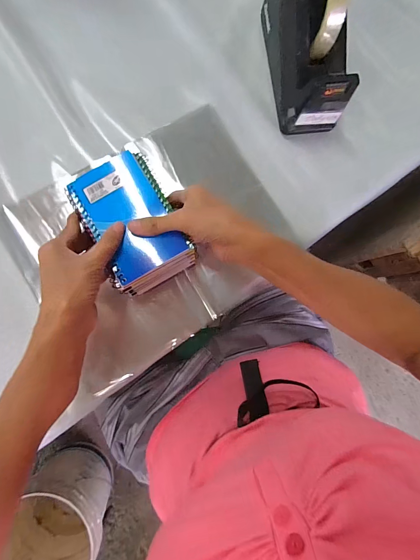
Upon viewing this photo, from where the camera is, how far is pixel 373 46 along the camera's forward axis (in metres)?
0.40

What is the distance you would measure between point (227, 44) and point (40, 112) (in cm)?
28.7

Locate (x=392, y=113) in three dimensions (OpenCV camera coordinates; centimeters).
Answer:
(27.1, -25.0, 42.9)

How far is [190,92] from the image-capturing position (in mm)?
396

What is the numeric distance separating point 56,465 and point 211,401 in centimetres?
80.9

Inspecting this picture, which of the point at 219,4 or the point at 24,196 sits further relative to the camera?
the point at 219,4

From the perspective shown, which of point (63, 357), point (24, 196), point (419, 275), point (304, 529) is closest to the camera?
point (304, 529)

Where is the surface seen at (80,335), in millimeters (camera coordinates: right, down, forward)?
(-118, 49, 263)

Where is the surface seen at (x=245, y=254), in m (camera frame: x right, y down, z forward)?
(0.035, -0.028, 0.296)

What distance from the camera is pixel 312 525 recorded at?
0.19 m

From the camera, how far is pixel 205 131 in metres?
0.39

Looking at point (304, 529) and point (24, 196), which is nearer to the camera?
point (304, 529)

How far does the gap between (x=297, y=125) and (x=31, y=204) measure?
36.4 cm

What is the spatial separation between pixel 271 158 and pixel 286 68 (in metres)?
0.11

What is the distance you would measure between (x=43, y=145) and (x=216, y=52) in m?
0.28

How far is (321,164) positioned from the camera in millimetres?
421

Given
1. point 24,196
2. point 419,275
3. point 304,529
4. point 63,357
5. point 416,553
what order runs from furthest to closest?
point 419,275, point 24,196, point 63,357, point 304,529, point 416,553

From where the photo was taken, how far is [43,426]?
25.2cm

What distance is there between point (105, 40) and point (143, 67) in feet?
0.23

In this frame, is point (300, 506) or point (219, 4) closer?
point (300, 506)

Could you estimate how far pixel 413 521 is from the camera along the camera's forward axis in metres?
0.17

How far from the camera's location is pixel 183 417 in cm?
44.7

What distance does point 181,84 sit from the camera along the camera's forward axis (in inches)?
15.59
